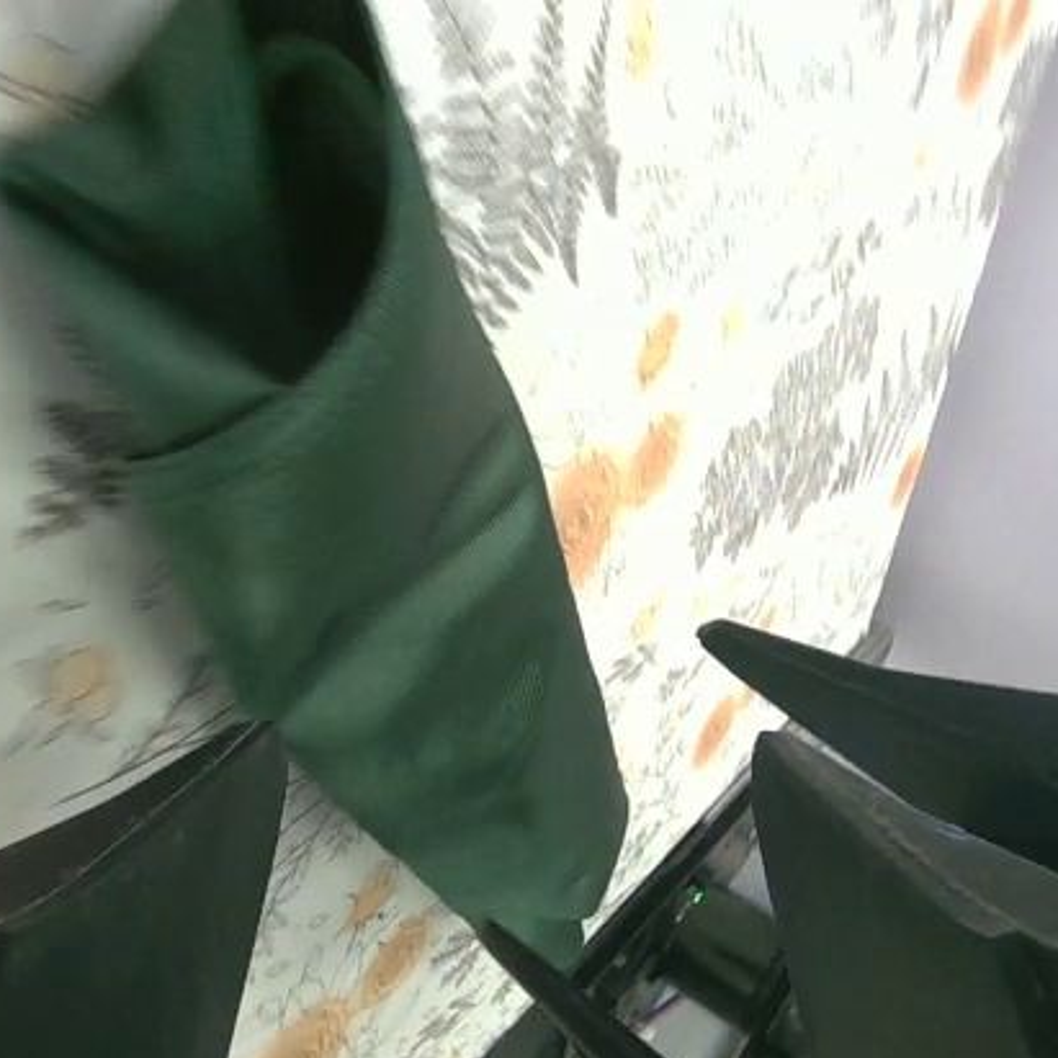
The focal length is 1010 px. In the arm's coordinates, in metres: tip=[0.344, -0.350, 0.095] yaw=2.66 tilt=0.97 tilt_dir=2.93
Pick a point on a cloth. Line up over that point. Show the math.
Cloth: pixel (230, 230)
Going straight down, the gripper lands at: (287, 633)
Gap right in the picture ≈ 0.001 m
Gap up in the picture ≈ 0.066 m
Picture right, in the arm's axes = (cos(yaw), sin(yaw)) = (cos(2.66), sin(2.66)) = (-0.886, 0.463)
Picture up, in the arm's axes = (-sin(yaw), cos(yaw)) = (-0.463, -0.886)
Move = gap right × picture right + gap up × picture up = 0.001 × (-0.886, 0.463) + 0.066 × (-0.463, -0.886) = (-0.031, -0.058) m
Goal = tip + move = (0.344, -0.350) + (-0.031, -0.058) = (0.313, -0.408) m
Distance to move = √((-0.031)² + (-0.058)²) = 0.066 m
Already lined up (within 0.02 m)? 0.066 ≥ 0.02, so no
